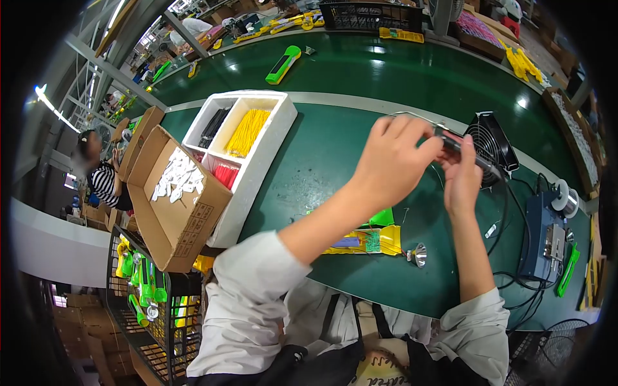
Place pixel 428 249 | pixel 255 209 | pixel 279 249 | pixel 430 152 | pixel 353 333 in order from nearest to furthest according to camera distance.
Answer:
pixel 430 152 < pixel 279 249 < pixel 428 249 < pixel 353 333 < pixel 255 209

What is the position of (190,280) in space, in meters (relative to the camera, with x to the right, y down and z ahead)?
(-0.304, 0.179, 0.397)

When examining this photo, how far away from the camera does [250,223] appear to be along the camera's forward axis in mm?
433

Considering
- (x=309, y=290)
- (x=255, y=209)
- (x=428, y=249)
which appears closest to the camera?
(x=428, y=249)

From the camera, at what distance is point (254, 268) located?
0.228 metres

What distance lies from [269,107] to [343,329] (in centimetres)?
56.1

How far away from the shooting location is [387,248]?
1.054 ft

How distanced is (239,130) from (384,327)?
584 millimetres

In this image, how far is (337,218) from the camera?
0.225 meters

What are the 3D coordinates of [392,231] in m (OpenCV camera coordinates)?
(0.146, 0.043, 0.338)

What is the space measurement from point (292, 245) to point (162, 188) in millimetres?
472

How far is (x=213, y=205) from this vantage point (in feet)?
1.097

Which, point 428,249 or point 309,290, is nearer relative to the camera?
point 428,249

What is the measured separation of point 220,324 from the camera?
0.195 meters

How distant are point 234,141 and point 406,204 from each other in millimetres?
430

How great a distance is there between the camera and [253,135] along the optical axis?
0.438 meters

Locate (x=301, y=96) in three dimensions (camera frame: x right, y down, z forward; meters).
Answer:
(-0.029, -0.292, 0.457)

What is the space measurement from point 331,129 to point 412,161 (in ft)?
0.924

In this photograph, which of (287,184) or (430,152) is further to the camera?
(287,184)

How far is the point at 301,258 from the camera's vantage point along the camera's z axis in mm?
238

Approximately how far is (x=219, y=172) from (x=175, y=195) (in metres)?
0.157

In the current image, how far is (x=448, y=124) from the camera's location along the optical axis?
0.996ft

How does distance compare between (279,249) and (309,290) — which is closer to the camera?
(279,249)
